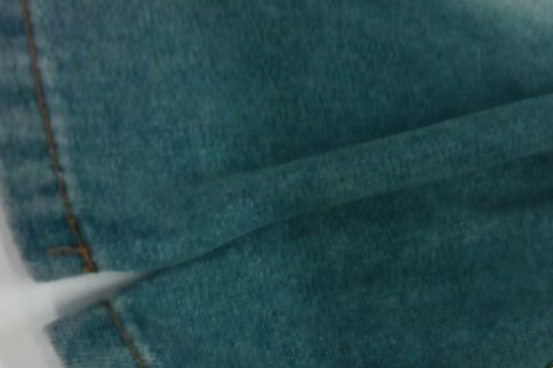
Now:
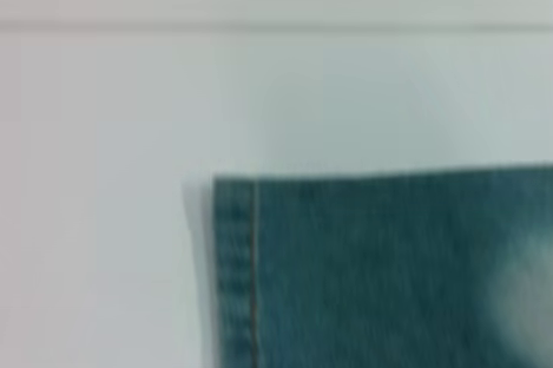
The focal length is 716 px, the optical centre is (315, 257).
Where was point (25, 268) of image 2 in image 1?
out of view
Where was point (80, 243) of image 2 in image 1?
out of view
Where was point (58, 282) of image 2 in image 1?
out of view
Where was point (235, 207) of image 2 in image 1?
out of view
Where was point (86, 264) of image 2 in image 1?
out of view
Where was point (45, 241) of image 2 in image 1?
out of view
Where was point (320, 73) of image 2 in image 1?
out of view
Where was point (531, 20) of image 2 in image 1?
out of view
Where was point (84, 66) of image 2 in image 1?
out of view
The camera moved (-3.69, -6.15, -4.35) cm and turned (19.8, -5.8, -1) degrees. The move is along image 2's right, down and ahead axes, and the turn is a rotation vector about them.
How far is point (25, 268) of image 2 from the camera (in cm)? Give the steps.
Same point in image 1: out of view, so can't triangulate
Depth by eye ~ 26.3 cm
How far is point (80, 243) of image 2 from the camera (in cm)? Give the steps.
Same point in image 1: out of view, so can't triangulate
Depth by eye ~ 27.4 cm
